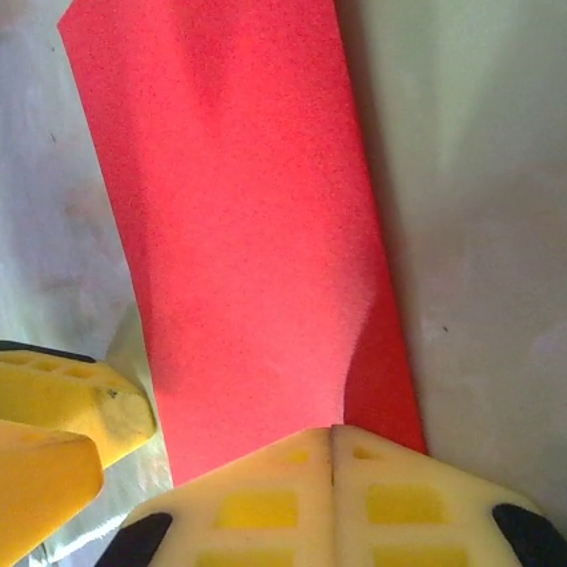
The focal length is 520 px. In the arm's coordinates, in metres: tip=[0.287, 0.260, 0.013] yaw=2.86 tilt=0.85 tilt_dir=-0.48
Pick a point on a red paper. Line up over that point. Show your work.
Red paper: at (204, 41)
Where the gripper would land: (342, 444)
Error right in the image ≈ -0.032 m
Error up in the image ≈ 0.072 m
Image right, in the arm's axes = (cos(yaw), sin(yaw)) = (cos(2.86), sin(2.86)) = (-0.961, 0.278)
Image up, in the arm's axes = (-sin(yaw), cos(yaw)) = (-0.278, -0.961)
Move = error right × image right + error up × image up = -0.032 × (-0.961, 0.278) + 0.072 × (-0.278, -0.961) = (0.011, -0.078) m
Target = tip + move = (0.287, 0.260) + (0.011, -0.078) = (0.298, 0.182) m
Length of the move = √(0.011² + (-0.078)²) = 0.079 m
Lined up to begin with (within 0.02 m)? 0.079 ≥ 0.02, so no
